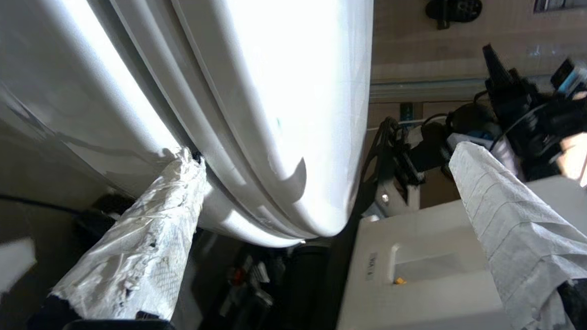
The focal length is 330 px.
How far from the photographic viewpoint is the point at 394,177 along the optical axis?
61.3 centimetres

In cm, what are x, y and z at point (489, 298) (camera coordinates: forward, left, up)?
(28.2, -17.4, -11.8)

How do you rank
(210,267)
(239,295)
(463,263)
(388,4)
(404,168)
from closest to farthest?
(463,263) < (210,267) < (239,295) < (404,168) < (388,4)

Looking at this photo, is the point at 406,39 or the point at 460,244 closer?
the point at 460,244

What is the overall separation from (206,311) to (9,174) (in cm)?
32.0

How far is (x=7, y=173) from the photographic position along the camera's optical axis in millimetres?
437

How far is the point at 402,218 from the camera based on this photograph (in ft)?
1.440

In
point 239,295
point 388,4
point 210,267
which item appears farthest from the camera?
point 388,4

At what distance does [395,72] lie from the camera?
1.231m

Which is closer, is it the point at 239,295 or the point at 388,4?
the point at 239,295

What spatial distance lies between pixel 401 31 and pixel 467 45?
0.335 metres

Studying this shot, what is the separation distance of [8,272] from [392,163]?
0.614 m

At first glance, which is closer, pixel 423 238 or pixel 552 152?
pixel 423 238

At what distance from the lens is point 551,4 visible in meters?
1.490

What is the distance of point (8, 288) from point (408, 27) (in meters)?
1.834

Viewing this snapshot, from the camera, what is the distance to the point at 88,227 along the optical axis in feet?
1.381

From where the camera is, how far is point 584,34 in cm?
148.8

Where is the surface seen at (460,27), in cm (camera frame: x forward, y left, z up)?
(163.6, -83.6, 68.8)

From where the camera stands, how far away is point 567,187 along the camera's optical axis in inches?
12.13

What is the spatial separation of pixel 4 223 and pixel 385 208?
0.544 m

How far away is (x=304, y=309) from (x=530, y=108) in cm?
48.1

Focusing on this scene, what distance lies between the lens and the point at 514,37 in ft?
5.178

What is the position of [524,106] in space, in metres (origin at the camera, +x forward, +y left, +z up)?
(0.525, -0.375, 0.095)
